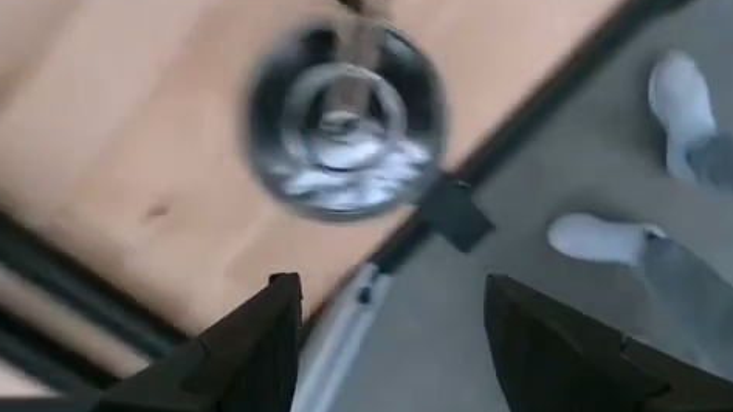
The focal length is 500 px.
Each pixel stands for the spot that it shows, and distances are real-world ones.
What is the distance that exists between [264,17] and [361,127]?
4.07 inches

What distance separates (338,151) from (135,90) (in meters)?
0.133

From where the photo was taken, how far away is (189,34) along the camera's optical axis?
0.248 metres

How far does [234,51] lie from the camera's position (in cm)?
25.3

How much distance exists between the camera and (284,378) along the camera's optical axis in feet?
0.280

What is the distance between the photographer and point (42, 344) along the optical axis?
28.6cm

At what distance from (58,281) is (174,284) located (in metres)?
0.062

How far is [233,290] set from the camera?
30.1 cm

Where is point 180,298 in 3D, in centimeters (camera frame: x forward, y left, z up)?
(29.9, 11.3, -5.6)

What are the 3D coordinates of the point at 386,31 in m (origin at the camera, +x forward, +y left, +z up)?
(0.173, -0.007, 0.060)

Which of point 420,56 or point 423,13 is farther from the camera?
point 423,13

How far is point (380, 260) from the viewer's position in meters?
0.303

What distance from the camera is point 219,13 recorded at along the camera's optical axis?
0.806 ft

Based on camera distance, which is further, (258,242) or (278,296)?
(258,242)

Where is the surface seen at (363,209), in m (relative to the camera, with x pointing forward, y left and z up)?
(0.200, 0.001, -0.002)

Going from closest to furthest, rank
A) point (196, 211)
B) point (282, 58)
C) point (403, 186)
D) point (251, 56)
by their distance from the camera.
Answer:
point (282, 58), point (403, 186), point (251, 56), point (196, 211)

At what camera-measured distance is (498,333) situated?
0.320 feet

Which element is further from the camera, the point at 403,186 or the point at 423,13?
the point at 423,13

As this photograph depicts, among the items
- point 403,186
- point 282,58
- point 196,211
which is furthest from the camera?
point 196,211

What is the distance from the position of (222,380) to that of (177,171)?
232mm

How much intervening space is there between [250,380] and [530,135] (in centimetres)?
25.2

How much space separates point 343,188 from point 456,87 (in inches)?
4.32

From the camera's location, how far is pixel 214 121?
0.264 meters
